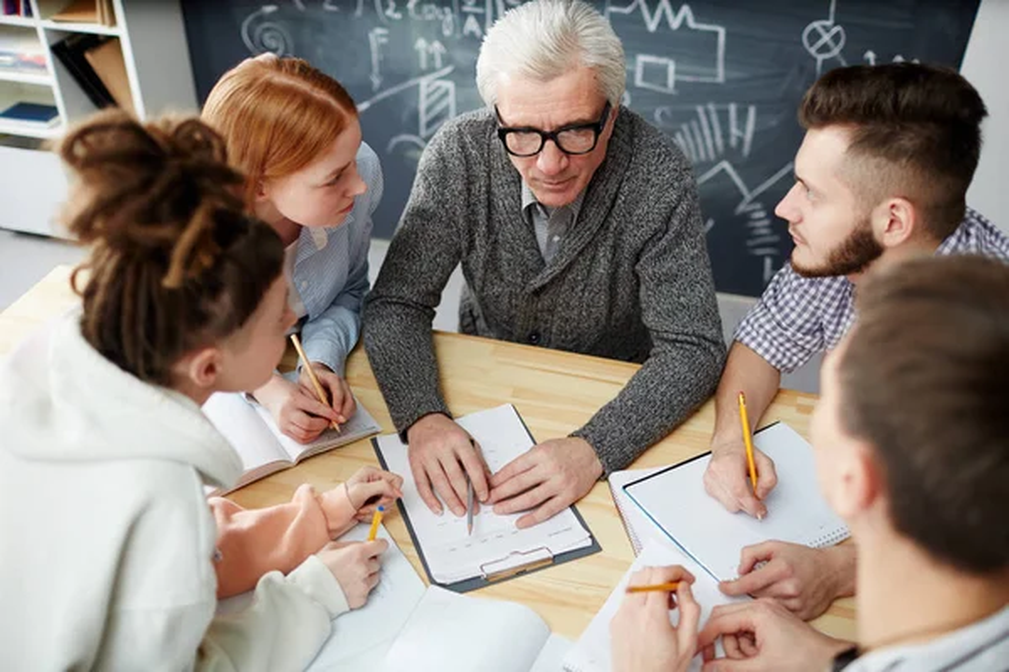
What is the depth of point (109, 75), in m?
2.87
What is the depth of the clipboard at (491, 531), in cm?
113.9
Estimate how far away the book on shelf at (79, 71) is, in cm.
285.7
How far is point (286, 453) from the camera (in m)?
1.31
